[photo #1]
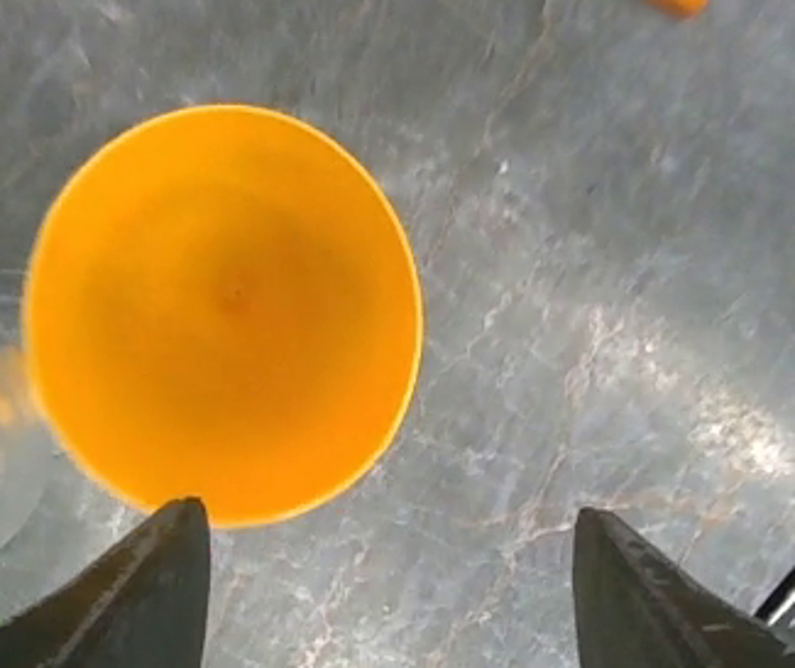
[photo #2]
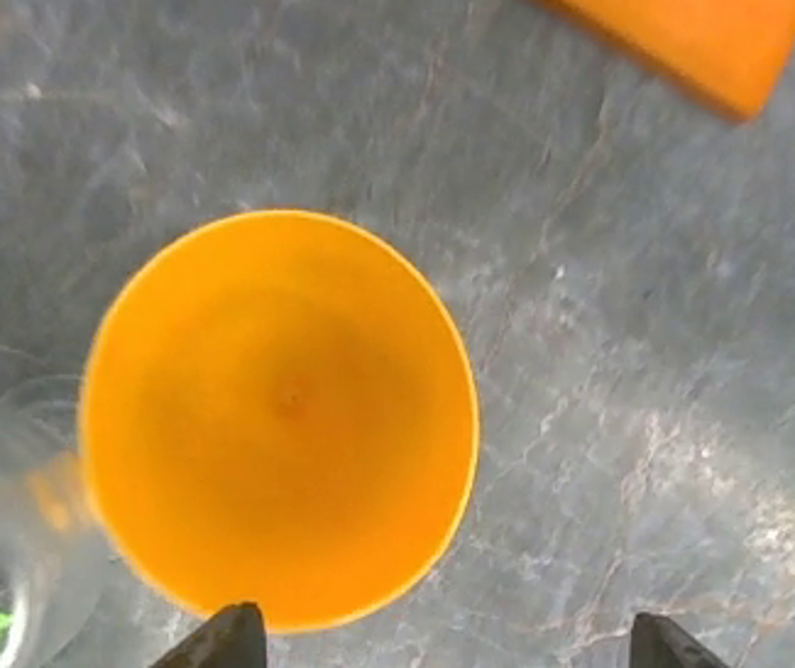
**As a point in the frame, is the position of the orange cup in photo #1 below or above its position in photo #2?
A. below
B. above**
B. above

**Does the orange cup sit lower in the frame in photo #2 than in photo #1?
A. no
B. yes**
B. yes

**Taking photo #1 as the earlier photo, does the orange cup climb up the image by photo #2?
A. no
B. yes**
A. no

